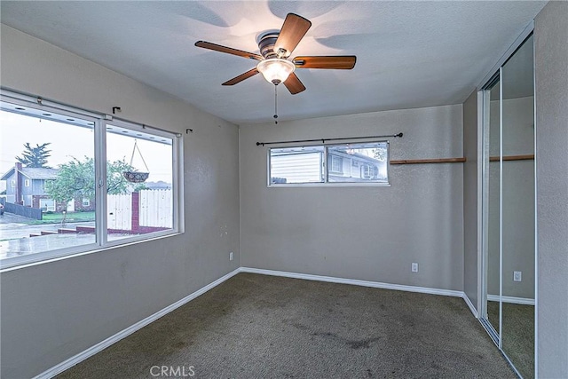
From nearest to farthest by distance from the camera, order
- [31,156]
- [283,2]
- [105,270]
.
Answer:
[283,2] < [31,156] < [105,270]

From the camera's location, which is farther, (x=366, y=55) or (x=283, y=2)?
(x=366, y=55)

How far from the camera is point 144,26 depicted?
179 cm

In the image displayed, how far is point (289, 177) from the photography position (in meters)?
4.39

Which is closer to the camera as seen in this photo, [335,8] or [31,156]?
[335,8]

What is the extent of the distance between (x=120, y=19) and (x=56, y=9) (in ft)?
1.10

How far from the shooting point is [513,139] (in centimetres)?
214

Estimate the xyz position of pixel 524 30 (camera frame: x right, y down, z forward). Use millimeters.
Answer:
(1602, -1056, 1839)

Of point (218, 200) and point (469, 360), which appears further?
point (218, 200)

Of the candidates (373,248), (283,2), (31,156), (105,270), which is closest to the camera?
(283,2)

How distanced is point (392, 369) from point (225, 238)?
280 centimetres

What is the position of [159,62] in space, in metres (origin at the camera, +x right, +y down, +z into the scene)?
(-1.04, -1.06, 2.31)

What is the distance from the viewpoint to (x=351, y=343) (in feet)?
7.99

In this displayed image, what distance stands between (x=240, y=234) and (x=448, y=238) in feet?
9.97

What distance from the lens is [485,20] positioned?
1.75 m

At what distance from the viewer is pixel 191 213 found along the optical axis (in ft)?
11.5

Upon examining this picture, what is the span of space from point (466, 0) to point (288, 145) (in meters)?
2.95

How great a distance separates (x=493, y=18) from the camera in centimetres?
172

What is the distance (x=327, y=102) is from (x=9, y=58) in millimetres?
2817

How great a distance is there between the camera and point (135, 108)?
8.96 ft

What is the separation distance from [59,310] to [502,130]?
3795mm

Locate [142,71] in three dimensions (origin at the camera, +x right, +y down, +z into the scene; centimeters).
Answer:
(-128, -107, 250)

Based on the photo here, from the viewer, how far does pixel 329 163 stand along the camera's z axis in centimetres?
415
